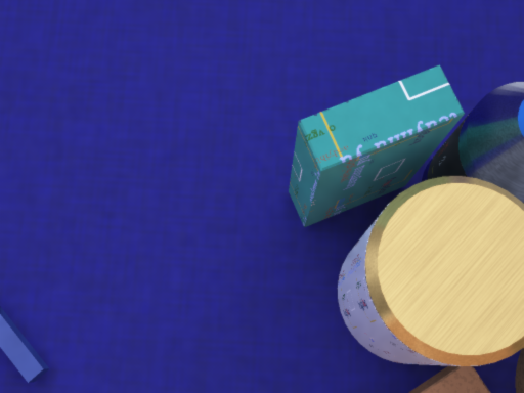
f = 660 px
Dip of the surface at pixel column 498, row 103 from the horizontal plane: 59°
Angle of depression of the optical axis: 76°
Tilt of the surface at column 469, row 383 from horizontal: 0°
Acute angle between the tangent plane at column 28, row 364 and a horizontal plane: 0°
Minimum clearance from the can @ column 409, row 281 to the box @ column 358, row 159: 0.7 inches
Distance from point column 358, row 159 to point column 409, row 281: 2.0 inches
